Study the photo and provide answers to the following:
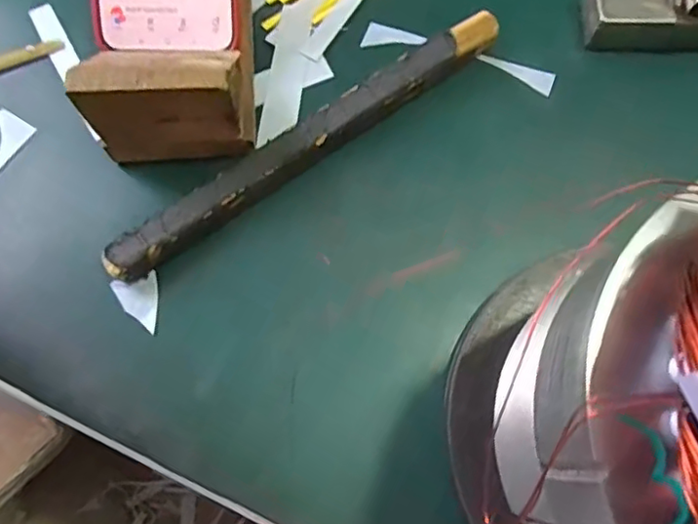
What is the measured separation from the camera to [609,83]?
0.367 meters

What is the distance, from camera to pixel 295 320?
322mm

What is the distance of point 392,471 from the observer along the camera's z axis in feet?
0.958

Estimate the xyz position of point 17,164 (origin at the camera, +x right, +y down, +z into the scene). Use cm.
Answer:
(-19.4, -5.7, 34.8)

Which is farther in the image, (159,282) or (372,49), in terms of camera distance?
(372,49)

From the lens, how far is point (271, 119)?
360 millimetres

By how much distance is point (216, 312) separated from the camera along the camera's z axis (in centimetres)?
32.0

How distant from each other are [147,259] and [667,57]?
340mm

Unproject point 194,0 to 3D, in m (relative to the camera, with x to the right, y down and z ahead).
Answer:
(-0.088, -0.148, 0.338)

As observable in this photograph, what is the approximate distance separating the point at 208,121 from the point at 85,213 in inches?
3.56

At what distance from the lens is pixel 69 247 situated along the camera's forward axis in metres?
0.334

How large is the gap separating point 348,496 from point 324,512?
0.014 metres

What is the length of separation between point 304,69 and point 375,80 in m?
0.049

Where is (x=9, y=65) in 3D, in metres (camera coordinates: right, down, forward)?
(-0.210, -0.121, 0.369)

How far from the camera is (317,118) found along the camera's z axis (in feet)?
1.117

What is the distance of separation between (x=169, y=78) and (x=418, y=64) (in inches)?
5.76

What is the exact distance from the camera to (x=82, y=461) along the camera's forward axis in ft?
3.038

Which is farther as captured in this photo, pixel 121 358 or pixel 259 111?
pixel 259 111

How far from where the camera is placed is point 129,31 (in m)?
0.341

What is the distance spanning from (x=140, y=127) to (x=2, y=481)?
1.578 feet

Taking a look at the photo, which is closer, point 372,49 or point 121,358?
point 121,358
